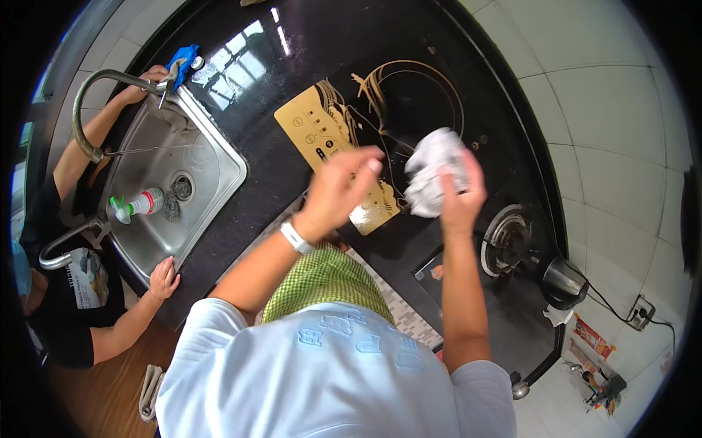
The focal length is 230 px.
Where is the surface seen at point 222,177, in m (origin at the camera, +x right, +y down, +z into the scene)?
(-0.276, -0.093, 0.401)

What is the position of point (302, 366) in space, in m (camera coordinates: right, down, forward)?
(-0.052, 0.140, 0.182)

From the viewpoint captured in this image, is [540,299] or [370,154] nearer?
[370,154]

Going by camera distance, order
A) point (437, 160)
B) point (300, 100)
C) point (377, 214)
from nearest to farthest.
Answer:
point (437, 160), point (300, 100), point (377, 214)

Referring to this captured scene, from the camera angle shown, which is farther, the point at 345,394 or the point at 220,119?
the point at 220,119

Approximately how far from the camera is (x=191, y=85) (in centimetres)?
32.0

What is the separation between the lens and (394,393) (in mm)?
175

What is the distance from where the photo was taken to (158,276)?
0.39m

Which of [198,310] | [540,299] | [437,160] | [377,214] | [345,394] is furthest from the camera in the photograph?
[540,299]

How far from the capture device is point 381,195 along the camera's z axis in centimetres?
41.2

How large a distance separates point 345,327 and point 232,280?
17.2 cm

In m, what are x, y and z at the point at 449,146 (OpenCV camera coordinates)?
(0.137, -0.111, 0.298)

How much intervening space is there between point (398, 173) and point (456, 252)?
0.596ft

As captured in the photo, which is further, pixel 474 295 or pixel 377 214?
pixel 377 214

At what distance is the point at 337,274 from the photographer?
567 mm

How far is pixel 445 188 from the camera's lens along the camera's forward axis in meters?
0.30

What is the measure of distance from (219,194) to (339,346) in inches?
15.00

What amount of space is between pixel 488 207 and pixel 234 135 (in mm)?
619

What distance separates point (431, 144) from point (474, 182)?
88mm

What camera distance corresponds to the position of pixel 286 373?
16.7 centimetres

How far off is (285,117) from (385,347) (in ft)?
1.26

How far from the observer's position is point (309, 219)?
0.29 meters

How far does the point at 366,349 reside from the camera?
0.23 metres
